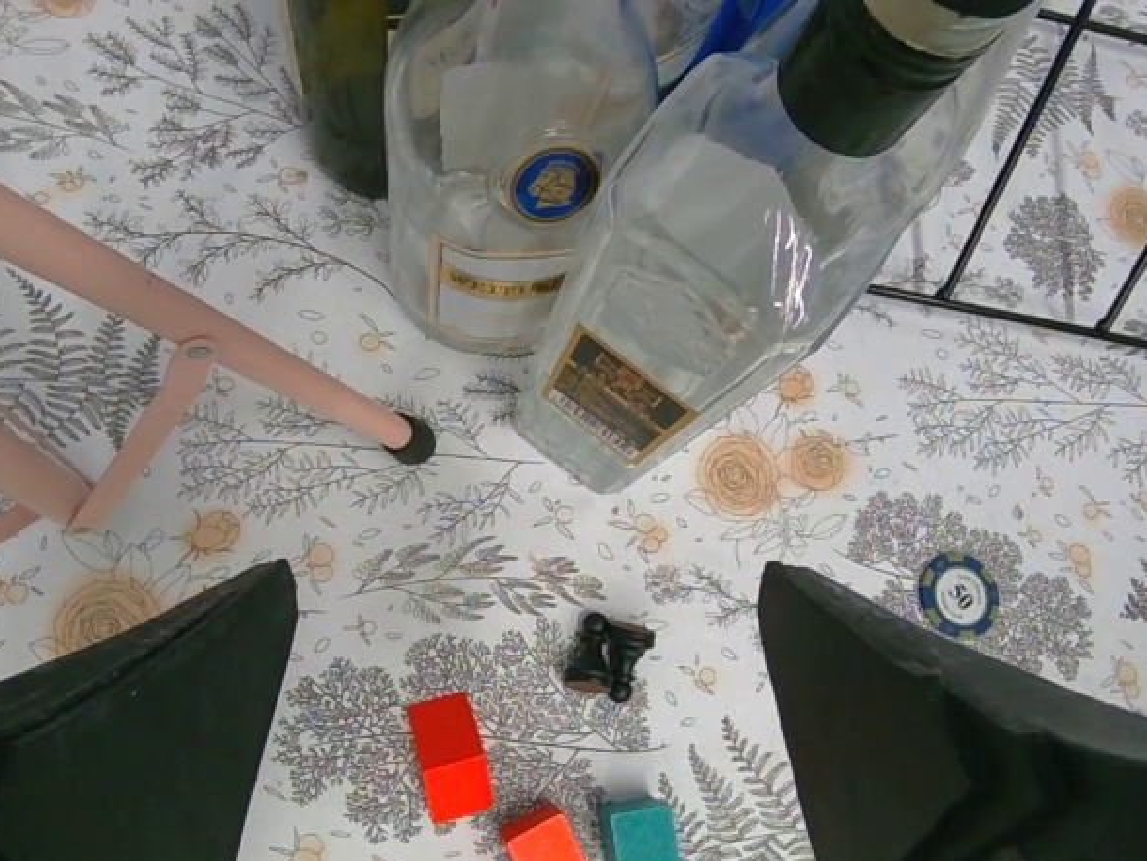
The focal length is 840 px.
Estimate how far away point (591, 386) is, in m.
0.280
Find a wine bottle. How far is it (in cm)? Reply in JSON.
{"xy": [341, 98], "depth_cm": 31.8}
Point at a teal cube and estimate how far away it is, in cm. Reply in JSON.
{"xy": [639, 834], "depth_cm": 32.6}
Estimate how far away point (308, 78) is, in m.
0.323
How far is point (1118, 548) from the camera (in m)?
0.414
